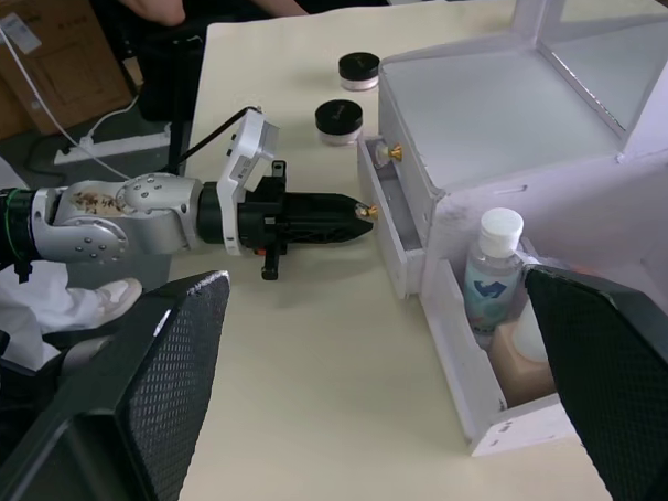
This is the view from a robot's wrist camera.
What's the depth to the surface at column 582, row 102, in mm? 294 mm.
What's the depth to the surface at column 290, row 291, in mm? 353 mm.
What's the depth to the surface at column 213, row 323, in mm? 90 mm.
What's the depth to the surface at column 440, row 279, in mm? 290 mm.
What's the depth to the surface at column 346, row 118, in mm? 464 mm.
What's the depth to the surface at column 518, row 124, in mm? 285 mm.
